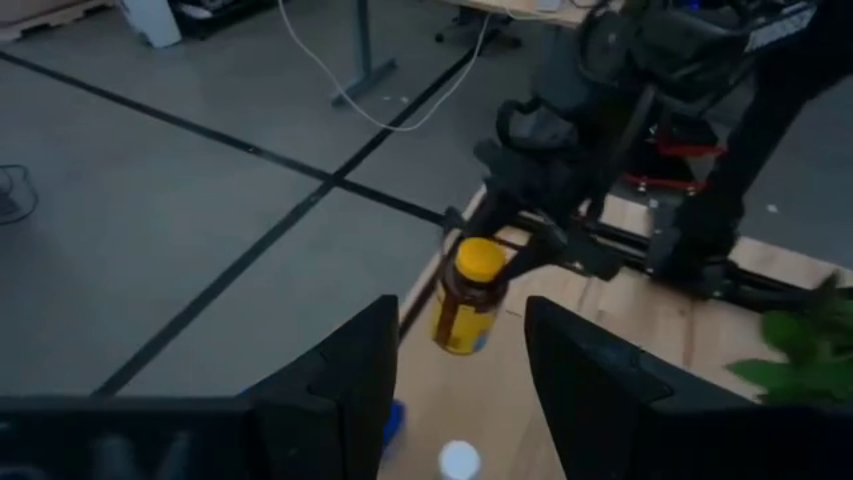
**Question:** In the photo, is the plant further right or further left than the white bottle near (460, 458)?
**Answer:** right

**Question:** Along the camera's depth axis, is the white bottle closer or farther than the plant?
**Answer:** farther

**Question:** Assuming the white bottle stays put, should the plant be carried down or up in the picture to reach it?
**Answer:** down

